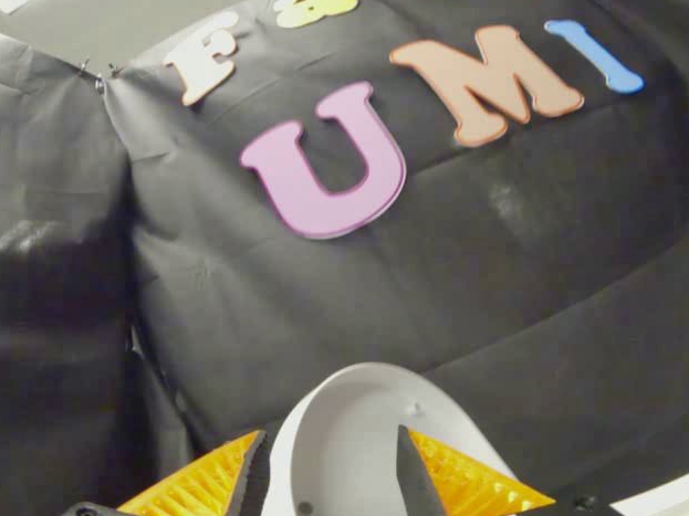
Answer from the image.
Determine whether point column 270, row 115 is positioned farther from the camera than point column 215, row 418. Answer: yes
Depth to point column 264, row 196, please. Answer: 72.0 cm
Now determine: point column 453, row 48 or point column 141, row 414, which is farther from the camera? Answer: point column 453, row 48
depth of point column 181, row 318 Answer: 67.6 cm
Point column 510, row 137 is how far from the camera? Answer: 62.9 cm
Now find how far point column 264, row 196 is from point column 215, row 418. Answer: 52.8 cm
